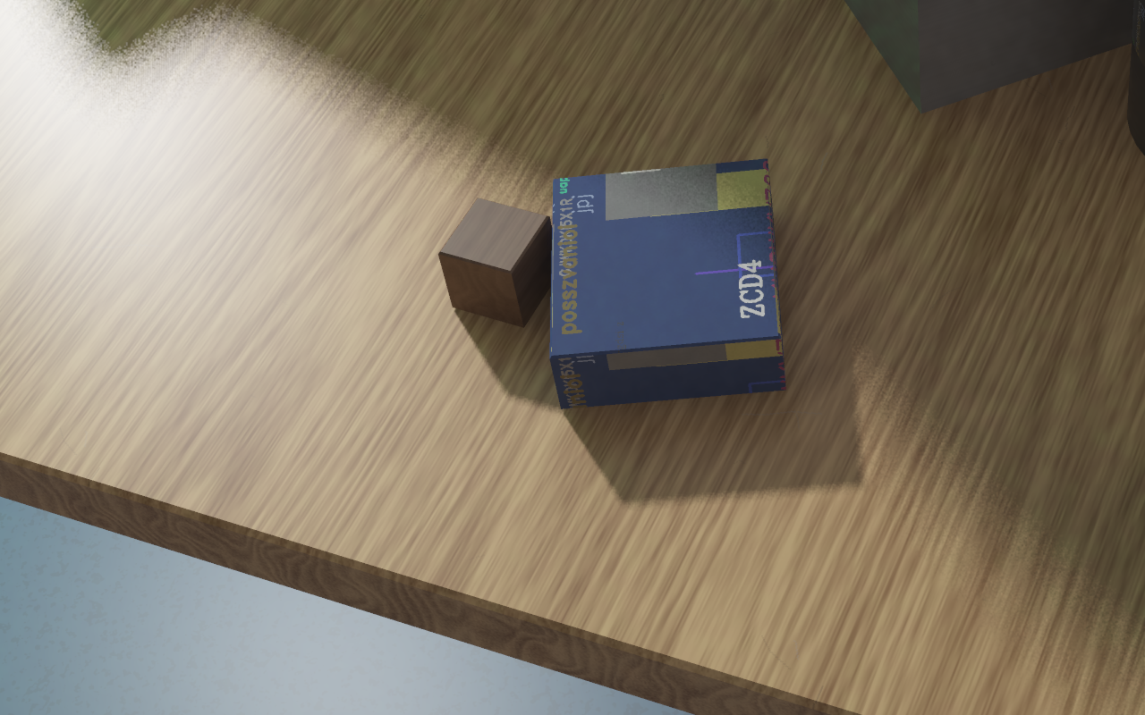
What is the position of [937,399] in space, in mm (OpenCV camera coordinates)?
(123, 14, 738)

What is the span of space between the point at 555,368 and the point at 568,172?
0.120 meters

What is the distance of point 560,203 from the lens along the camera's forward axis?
78.5 cm

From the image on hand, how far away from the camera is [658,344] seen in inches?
28.92

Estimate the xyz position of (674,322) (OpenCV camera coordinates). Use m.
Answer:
(0.035, -0.012, 0.740)

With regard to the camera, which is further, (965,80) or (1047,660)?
(965,80)

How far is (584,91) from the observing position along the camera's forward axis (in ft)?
2.838

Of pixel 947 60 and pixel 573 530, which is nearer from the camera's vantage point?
pixel 573 530

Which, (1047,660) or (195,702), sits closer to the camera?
(1047,660)

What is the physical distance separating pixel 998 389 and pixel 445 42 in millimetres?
288

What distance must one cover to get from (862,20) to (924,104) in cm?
5.5

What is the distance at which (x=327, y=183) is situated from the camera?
2.792 ft

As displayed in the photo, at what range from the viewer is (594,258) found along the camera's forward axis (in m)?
0.765

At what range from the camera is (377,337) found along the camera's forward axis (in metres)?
0.794

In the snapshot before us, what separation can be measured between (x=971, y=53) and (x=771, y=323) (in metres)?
0.154

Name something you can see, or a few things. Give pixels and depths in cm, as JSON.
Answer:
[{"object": "block", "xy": [491, 259], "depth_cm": 76.9}]

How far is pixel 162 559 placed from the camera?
5.798 ft

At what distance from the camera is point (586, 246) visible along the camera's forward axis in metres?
0.769
